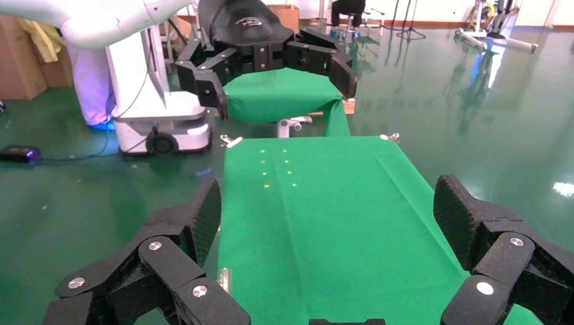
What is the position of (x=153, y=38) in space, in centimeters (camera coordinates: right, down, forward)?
(-71.0, -66.2, 186.3)

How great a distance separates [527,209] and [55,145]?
2.649 m

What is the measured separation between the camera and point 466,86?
9.754ft

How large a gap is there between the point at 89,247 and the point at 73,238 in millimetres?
103

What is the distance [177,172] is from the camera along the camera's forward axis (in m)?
1.892

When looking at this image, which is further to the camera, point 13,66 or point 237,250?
point 13,66

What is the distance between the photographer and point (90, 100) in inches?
82.91

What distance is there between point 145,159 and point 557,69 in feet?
12.832

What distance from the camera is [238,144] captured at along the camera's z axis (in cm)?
109.9

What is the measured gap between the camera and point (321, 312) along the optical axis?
1.966 ft

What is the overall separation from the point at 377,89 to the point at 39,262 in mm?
2566

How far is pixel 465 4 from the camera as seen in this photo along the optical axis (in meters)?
4.608

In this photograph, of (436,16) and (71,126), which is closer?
(71,126)

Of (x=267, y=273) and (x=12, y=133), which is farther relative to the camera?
(x=12, y=133)

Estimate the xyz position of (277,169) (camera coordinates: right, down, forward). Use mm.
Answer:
(-25, 19, 983)

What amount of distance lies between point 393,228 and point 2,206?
70.98 inches

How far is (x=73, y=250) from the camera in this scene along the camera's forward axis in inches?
56.19

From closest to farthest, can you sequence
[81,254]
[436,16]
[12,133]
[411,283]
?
[411,283] → [81,254] → [12,133] → [436,16]

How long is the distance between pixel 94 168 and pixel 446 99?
255.8 cm

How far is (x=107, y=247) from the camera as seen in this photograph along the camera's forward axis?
1444 millimetres

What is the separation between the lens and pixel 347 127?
1.478 m

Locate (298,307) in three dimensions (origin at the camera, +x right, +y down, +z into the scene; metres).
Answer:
(0.022, 0.262, 0.611)

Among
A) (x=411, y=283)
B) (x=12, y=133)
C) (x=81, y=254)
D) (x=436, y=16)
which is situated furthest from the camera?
(x=436, y=16)
